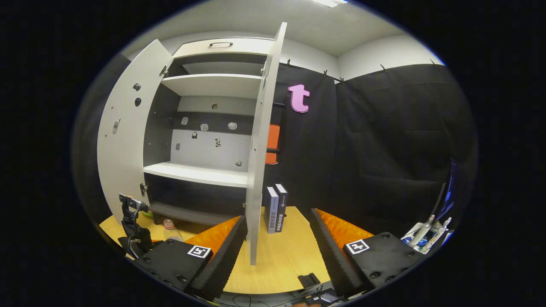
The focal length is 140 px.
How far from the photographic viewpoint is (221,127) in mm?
675

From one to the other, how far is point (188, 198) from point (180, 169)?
8.50 inches

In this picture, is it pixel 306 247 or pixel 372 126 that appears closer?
pixel 306 247

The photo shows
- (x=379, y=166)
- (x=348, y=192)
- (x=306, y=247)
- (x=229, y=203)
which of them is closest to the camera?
(x=306, y=247)

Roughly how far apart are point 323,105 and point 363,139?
461mm

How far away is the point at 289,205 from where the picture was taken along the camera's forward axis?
988 mm

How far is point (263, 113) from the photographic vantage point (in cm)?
20.5

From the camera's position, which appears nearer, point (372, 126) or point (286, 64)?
point (372, 126)

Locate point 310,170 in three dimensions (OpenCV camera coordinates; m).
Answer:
(0.281, 0.121, 1.005)

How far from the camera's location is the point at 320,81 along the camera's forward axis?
100.9 cm

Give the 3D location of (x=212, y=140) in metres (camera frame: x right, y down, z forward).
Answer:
(-0.328, -0.102, 0.669)

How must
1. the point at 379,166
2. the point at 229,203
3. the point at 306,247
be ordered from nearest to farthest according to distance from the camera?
the point at 306,247 → the point at 229,203 → the point at 379,166

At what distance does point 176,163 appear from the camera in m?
0.578

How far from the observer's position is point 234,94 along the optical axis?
614 mm

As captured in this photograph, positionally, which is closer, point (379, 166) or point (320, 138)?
point (379, 166)

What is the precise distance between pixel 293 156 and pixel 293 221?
50.5cm

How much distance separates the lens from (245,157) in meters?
0.727

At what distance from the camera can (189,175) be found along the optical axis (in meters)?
0.422

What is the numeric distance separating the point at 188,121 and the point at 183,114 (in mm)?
61

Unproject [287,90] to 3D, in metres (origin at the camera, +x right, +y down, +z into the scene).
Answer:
(0.108, -0.589, 0.938)

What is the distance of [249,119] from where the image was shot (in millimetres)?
708

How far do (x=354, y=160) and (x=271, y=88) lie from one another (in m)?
0.945

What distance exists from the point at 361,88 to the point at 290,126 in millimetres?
768
